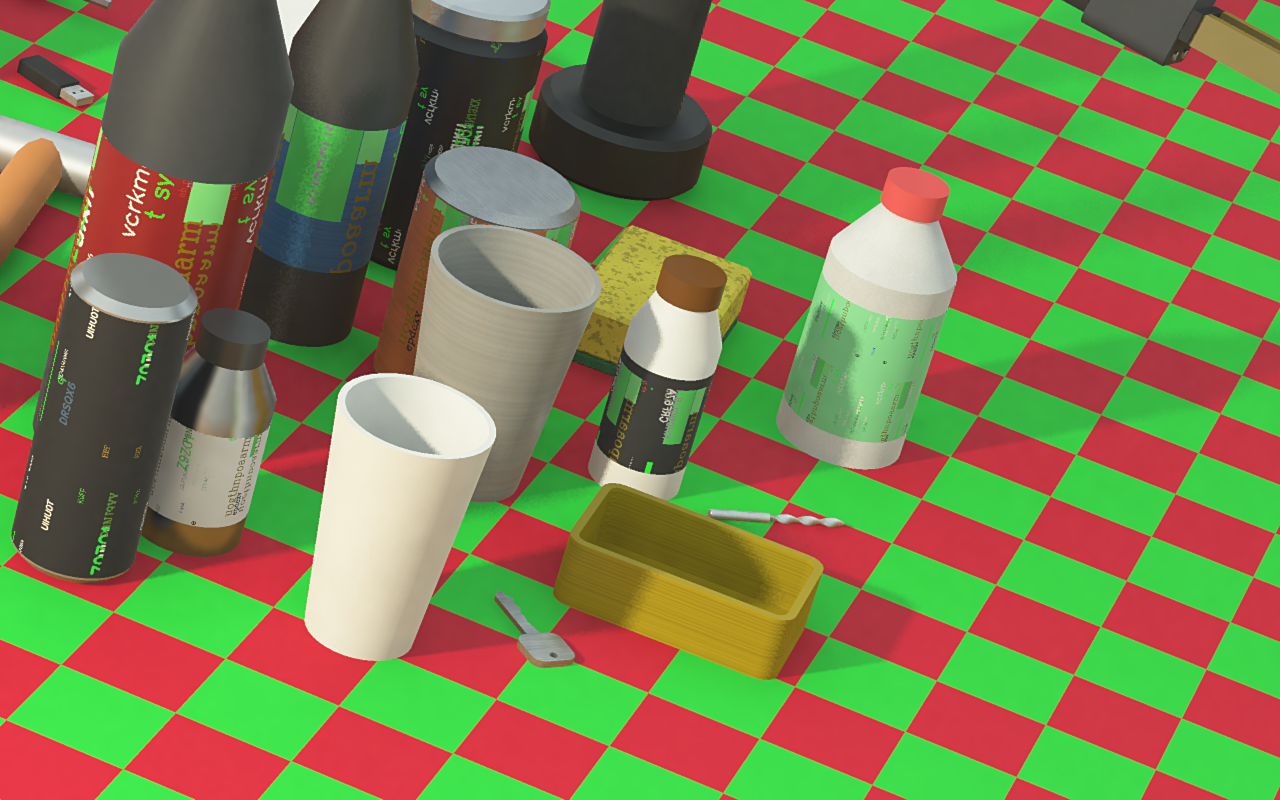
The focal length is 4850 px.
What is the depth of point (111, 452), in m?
1.999
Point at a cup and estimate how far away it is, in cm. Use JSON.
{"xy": [391, 509], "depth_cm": 199.6}
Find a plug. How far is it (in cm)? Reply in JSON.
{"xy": [53, 80], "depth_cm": 242.3}
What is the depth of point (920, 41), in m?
2.775
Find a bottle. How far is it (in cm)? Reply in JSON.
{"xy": [213, 438], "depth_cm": 204.8}
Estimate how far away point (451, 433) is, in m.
2.040
